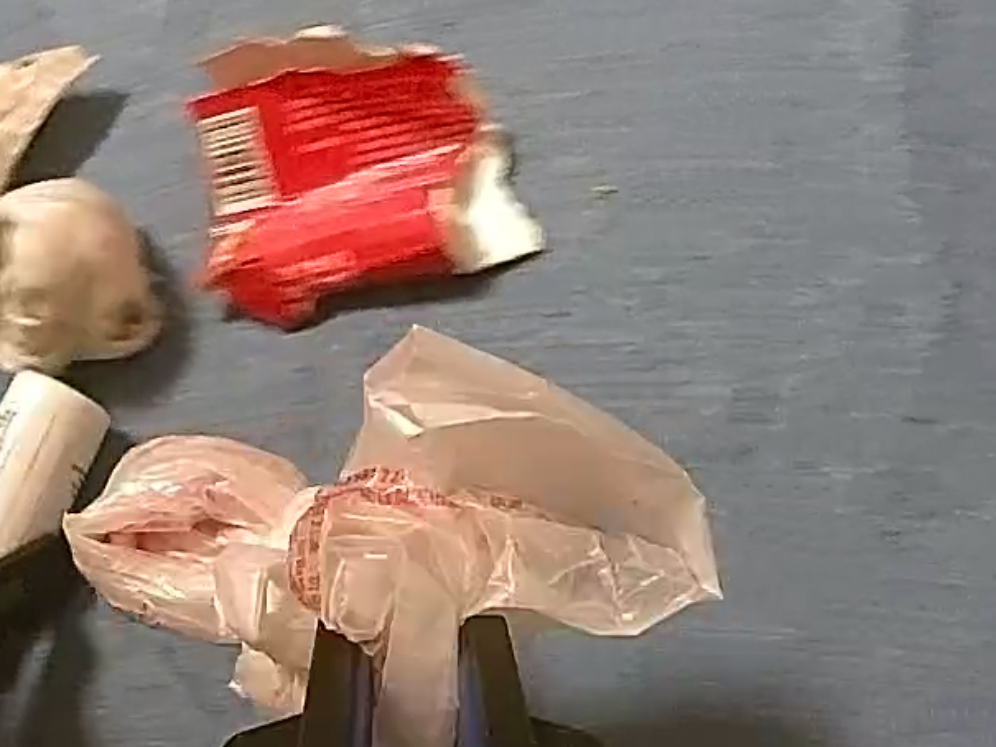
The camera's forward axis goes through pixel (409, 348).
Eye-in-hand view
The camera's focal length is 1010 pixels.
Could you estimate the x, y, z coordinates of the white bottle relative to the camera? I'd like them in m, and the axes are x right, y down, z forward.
(-0.093, 0.021, 0.250)
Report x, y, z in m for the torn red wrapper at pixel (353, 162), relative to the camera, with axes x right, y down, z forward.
(-0.011, -0.063, 0.289)
